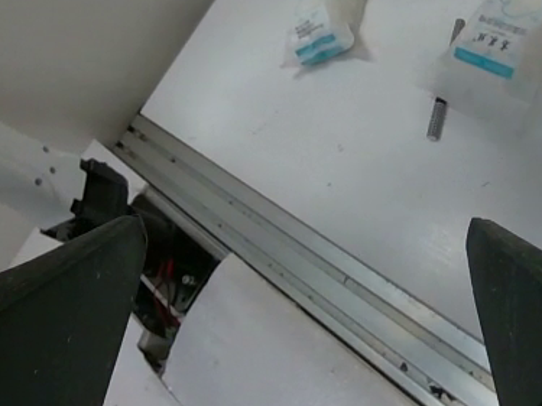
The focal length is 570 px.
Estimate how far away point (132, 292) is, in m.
0.144
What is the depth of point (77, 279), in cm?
11.0
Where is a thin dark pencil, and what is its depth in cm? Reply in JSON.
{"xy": [438, 119], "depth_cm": 52.1}
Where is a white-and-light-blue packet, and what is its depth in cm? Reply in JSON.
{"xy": [523, 29], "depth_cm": 46.7}
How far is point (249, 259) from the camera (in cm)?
59.2
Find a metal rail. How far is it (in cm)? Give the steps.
Pixel: (327, 272)
Edges: (318, 319), (363, 263)
Size in the image = √((363 − 318)² + (319 − 263)²) = 72 px
Actual size ≈ 6.6 cm
Distance = focal length × actual size / size in the image = 570 × 6.6 / 72 = 52.2 cm
